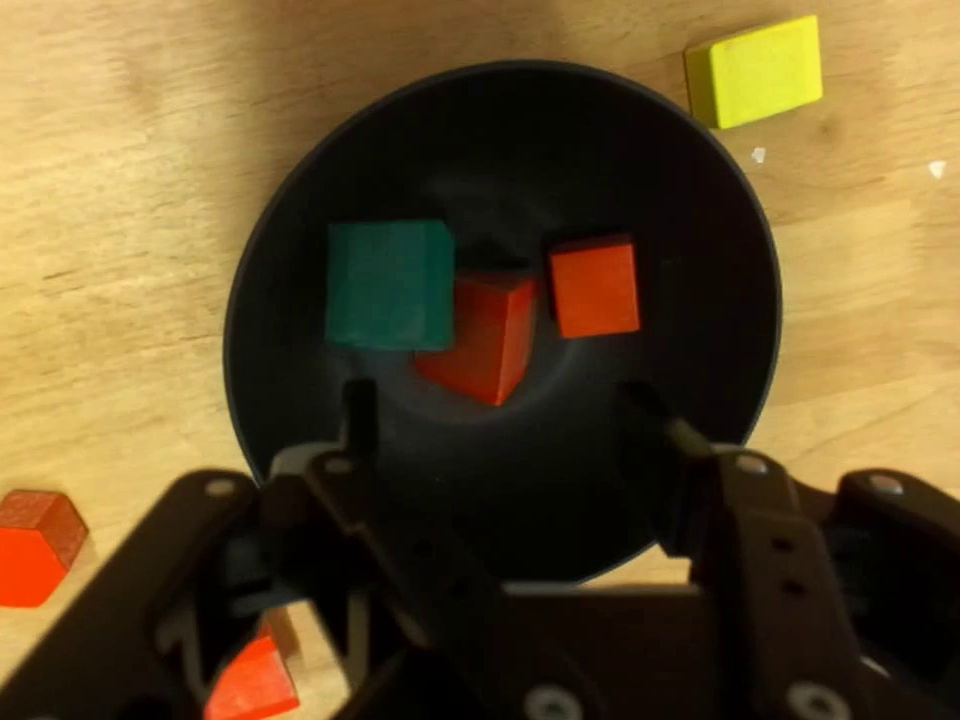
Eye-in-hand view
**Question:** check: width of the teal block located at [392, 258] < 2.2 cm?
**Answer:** No.

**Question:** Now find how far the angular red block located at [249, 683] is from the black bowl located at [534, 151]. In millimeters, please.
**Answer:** 230 mm.

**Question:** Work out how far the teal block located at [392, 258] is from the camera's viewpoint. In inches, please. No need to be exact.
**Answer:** 9 in.

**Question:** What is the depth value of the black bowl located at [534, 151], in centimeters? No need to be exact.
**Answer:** 25 cm.

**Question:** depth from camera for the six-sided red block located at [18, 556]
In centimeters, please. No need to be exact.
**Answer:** 27 cm.

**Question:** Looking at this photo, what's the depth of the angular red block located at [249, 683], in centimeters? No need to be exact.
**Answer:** 29 cm.

